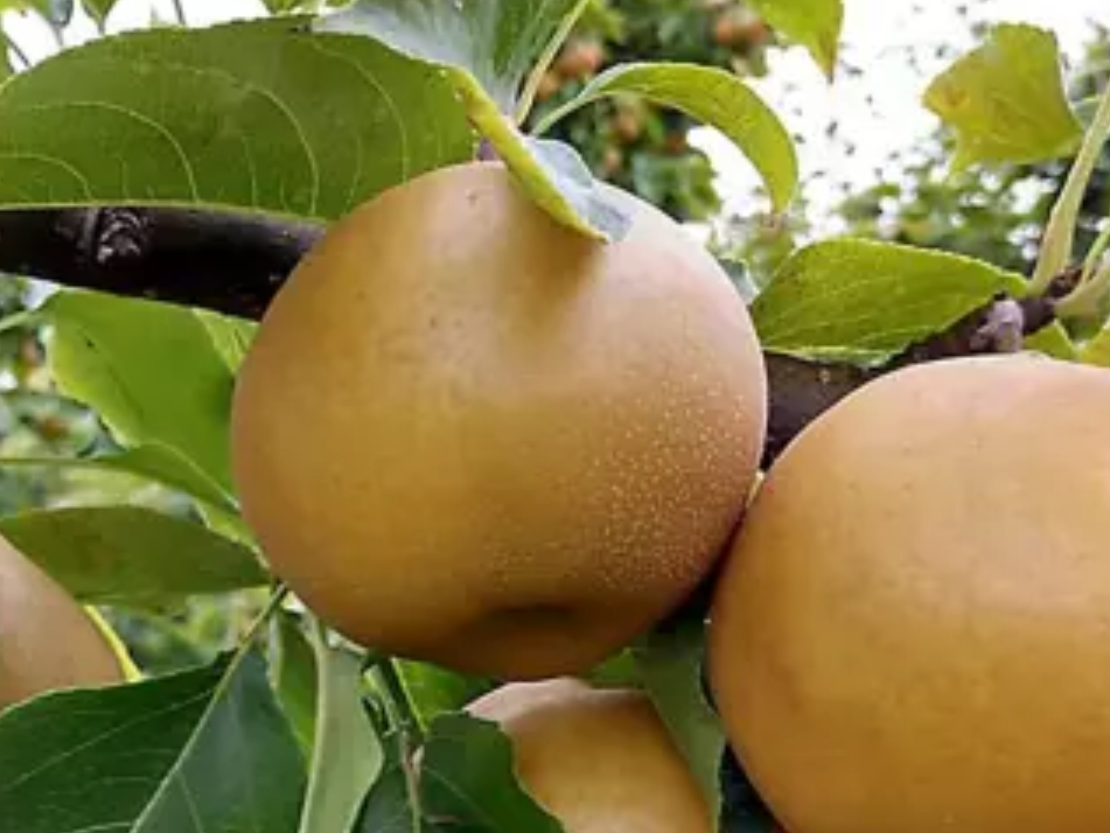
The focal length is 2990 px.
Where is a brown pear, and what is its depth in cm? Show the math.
Location: (498, 425)
Endpoints: (239, 439), (758, 411)
Span in pixels = sqrt((758 - 239)**2 + (439 - 411)**2) = 520 px
Real span ~ 8.2 cm
Distance from the camera = focal length * real span / span in pixels = 2990 * 8.2 / 520 = 47.1 cm
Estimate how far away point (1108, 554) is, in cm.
46.1
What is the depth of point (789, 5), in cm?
57.8
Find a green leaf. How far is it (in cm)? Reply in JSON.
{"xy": [180, 134], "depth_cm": 46.2}
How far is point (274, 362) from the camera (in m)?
0.48
